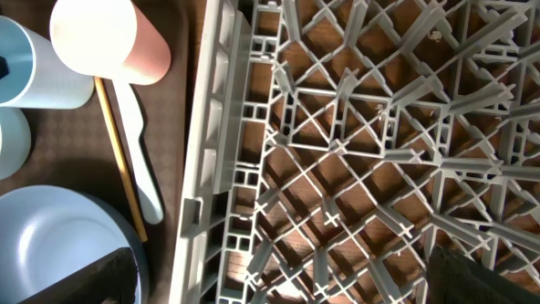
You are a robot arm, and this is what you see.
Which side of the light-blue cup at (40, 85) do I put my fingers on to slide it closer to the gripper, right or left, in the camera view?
left
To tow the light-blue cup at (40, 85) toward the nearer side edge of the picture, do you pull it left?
yes
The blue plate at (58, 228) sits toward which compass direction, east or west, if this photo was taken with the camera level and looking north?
west
